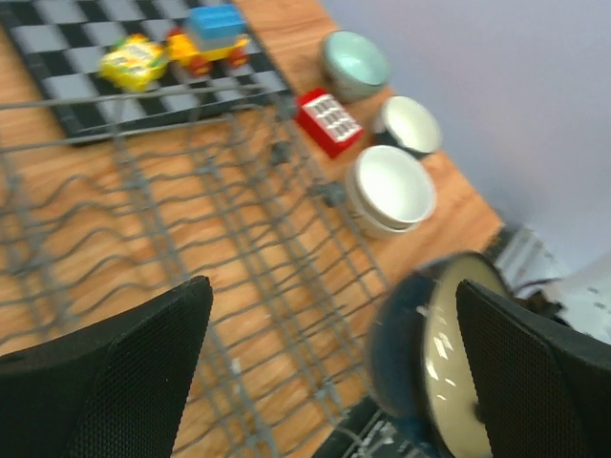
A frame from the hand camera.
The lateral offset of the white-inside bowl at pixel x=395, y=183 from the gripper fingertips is 7.7 cm right.
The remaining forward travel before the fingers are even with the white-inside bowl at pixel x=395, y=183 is 32.3 cm.
